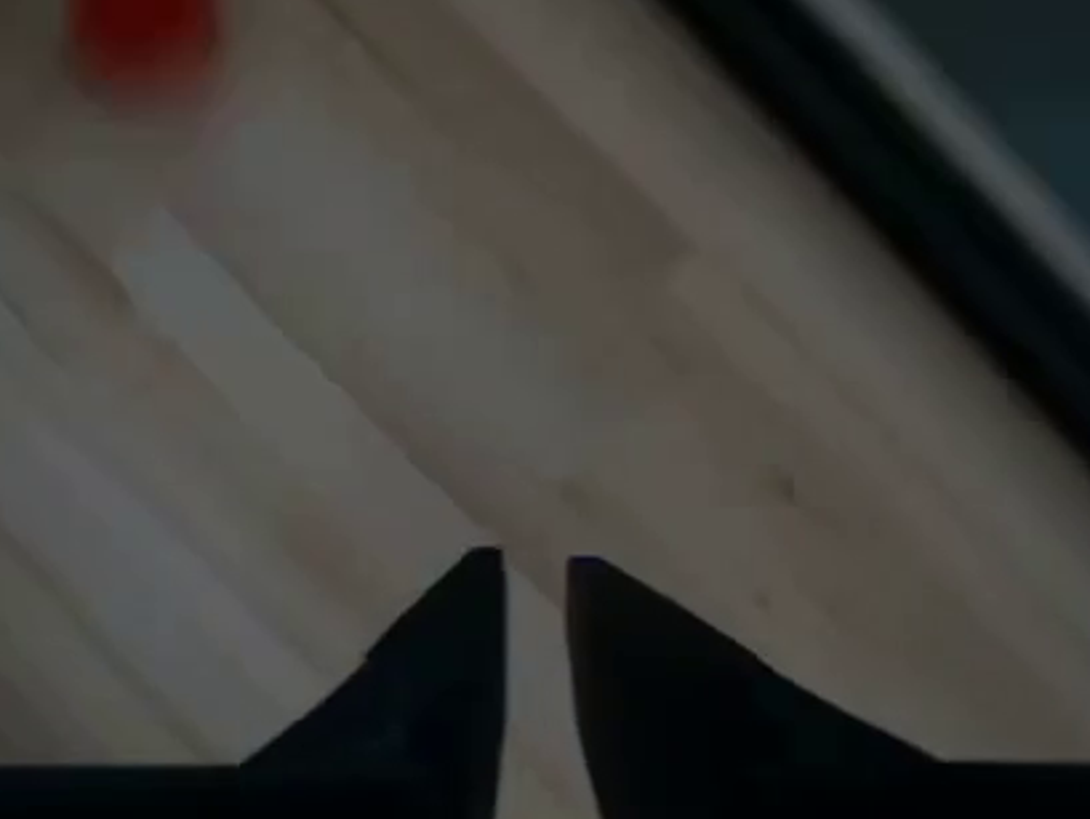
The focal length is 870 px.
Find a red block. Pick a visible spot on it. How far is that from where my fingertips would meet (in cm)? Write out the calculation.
Where the fingertips would meet: pixel (543, 583), depth ≈ 10.9 cm
Red block: pixel (142, 14), depth ≈ 22.4 cm
Ahead = object depth - fingertip depth = 22.4 - 10.9 = 11.5 cm
Right of the fingertips ≈ -9.3 cm
Down from the fingertips ≈ -12.8 cm
Distance = √(ahead² + right² + down²) = √(11.5² + (-9.3)² + (-12.8)²) = 19.6 cm
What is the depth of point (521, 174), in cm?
22.6
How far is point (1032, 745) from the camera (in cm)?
22.9
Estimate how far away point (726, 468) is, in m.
0.227
